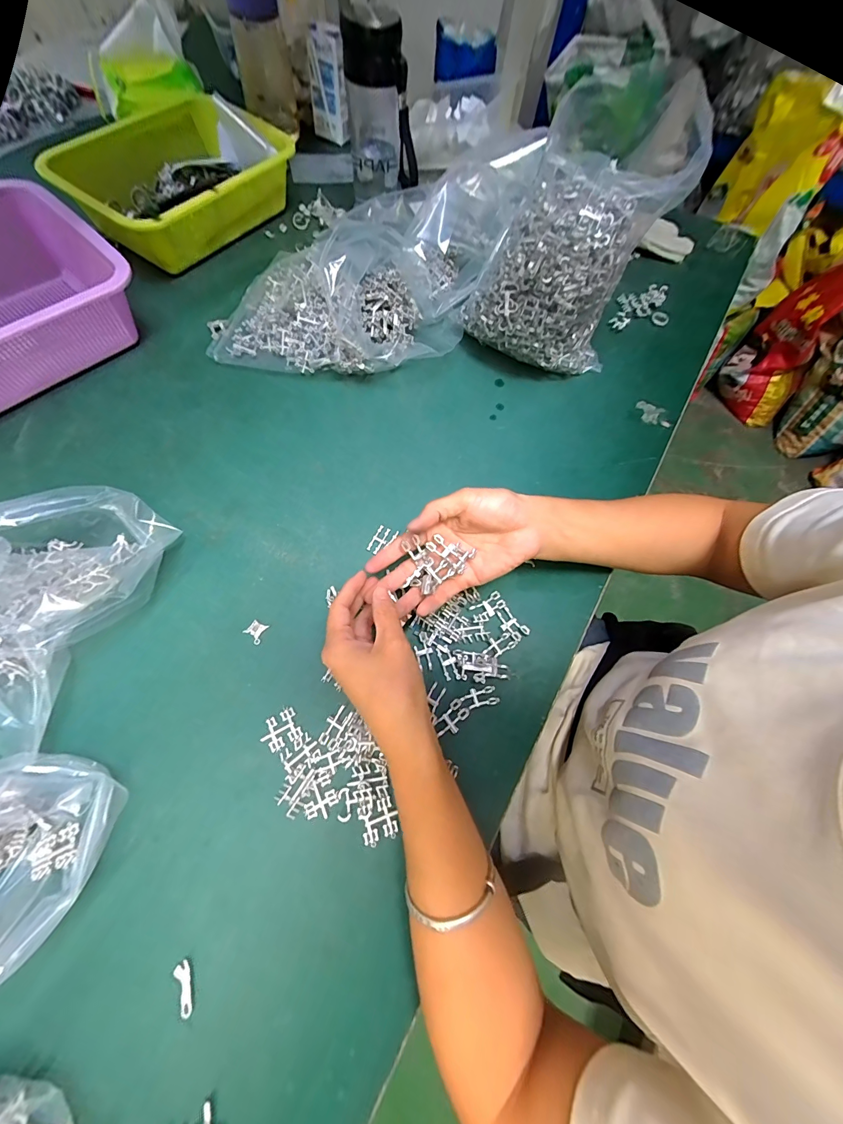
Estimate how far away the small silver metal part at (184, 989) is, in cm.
24.3
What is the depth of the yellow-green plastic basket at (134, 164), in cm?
50.6
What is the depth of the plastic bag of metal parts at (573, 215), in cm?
39.8
